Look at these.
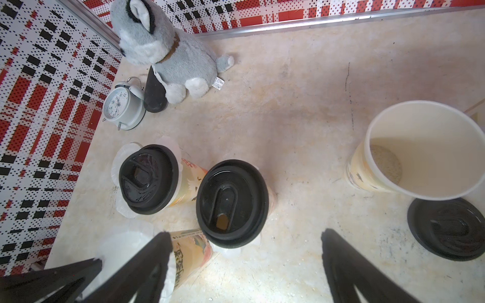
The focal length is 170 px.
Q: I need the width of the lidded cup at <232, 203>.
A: 8.2 cm
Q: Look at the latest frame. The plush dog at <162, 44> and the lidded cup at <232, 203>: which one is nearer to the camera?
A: the lidded cup
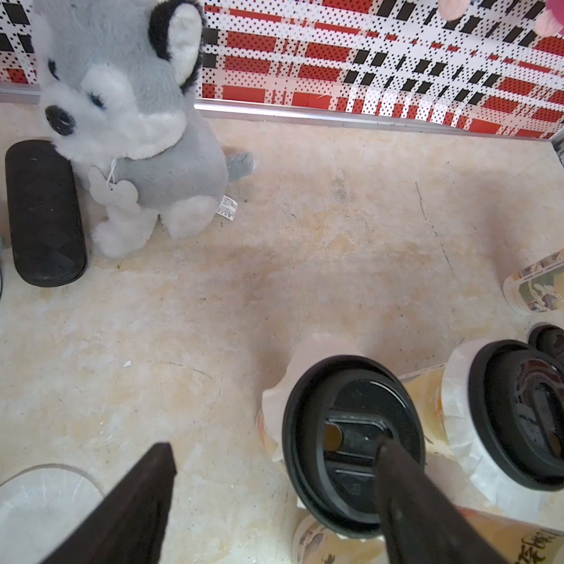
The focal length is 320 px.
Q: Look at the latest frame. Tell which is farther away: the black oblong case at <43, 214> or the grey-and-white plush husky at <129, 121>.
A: the black oblong case
